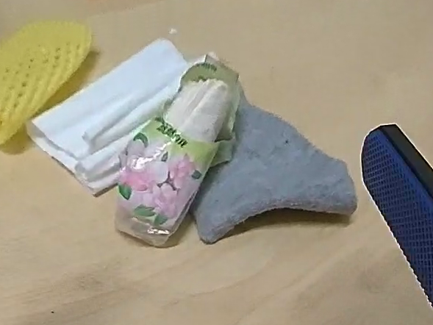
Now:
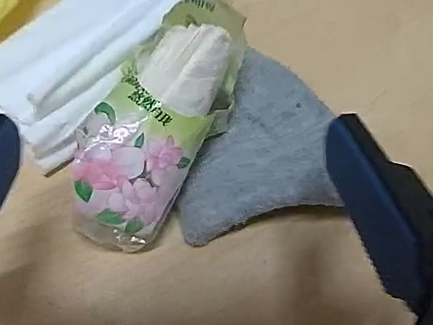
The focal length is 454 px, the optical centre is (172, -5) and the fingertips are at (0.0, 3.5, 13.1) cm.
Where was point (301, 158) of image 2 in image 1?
[288, 176]
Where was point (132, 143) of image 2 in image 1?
[159, 159]
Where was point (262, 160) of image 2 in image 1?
[257, 178]
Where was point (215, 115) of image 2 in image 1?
[219, 144]
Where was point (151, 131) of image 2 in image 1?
[172, 150]
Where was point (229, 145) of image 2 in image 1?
[232, 171]
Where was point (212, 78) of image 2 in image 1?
[216, 115]
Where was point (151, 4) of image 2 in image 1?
[174, 75]
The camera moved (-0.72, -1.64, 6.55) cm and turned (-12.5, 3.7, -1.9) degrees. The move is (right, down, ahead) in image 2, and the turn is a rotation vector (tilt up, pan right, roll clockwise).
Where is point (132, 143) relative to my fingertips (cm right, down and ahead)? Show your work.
Match in image 1: (159, 159)
Lens distortion: small
Corrected for the turn = (159, 159) rotated by (12.5, -3.7, 1.9) degrees = (127, 53)
Shift in y = 53 - 143 = -90 px
Pixels from centre = 53 - (-5) = 58 px
Depth = (focal length * move down - pixels from centre * move ahead) / shift = (454 * (-1.64) - 58 * 6.55) / (-90) = (-744.56 - 379.9) / (-90) = -1124.46 / (-90) = 12.5 cm
Right of the camera: about -1.1 cm
Down from the camera: about 4.2 cm
Offset = (right, down, depth) - fingertips = (-1.1, 4.2, 12.5) - (0.0, 3.5, 13.1) = (-1.1, 0.7, -0.6) cm
Between the fingers? yes
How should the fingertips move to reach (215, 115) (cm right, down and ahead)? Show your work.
Match in image 1: (219, 144)
Lens distortion: small
Corrected for the turn = (219, 144) rotated by (12.5, -3.7, 1.9) degrees = (185, 41)
Shift in y = 41 - 115 = -74 px
Pixels from centre = 41 - (-5) = 46 px
Depth = (focal length * move down - pixels from centre * move ahead) / shift = (454 * (-1.64) - 46 * 6.55) / (-74) = (-744.56 - 301.3) / (-74) = -1045.86 / (-74) = 14.1 cm
Right of the camera = (x - centre x) * depth / focal length = (215 - 172) * 14.1 / 454 = 1.3 cm
Down from the camera = (y - centre y) * depth / focal length = (115 - (-5)) * 14.1 / 454 = 3.7 cm
Offset = (right, down, depth) - fingertips = (1.3, 3.7, 14.1) - (0.0, 3.5, 13.1) = (1.3, 0.2, 1.0) cm
Between the fingers? maybe
